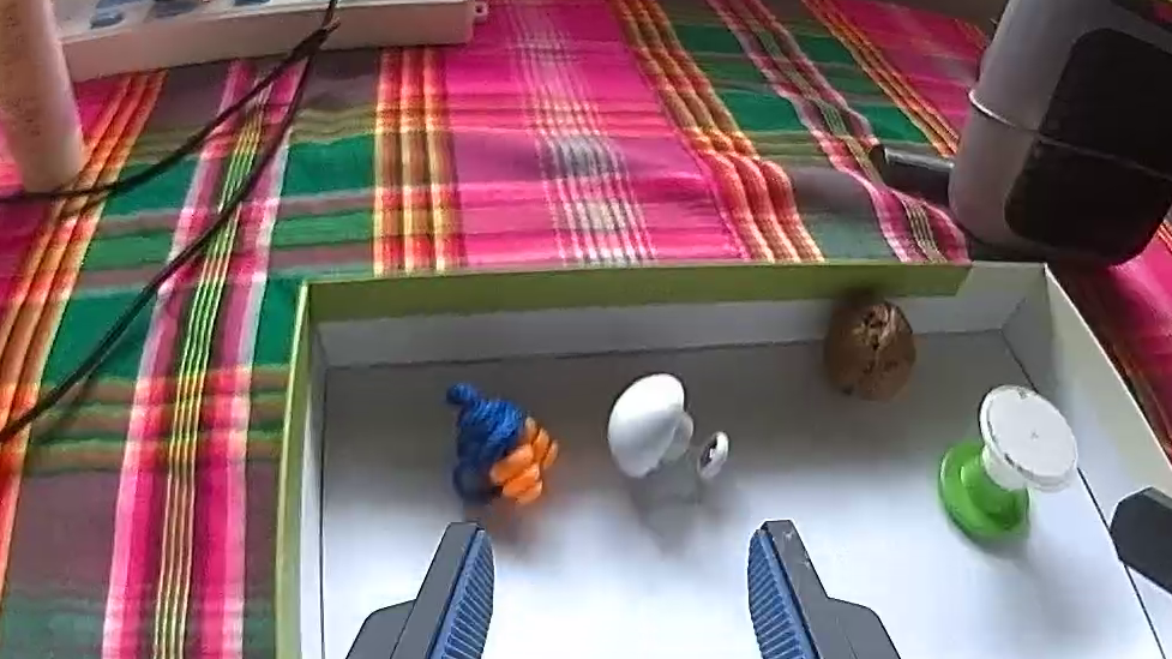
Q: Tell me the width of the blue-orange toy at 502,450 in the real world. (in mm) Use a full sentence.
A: Side to side, the width of the blue-orange toy at 502,450 is about 25 mm.
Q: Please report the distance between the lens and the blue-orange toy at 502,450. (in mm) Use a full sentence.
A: The blue-orange toy at 502,450 has a depth from the camera of 172 mm.
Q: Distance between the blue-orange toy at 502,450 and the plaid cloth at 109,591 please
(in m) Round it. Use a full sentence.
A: The blue-orange toy at 502,450 and the plaid cloth at 109,591 sit about 0.11 m from each other.
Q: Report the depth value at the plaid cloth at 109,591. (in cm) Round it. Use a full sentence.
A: In camera coordinates, the plaid cloth at 109,591 has a depth of 15 cm.
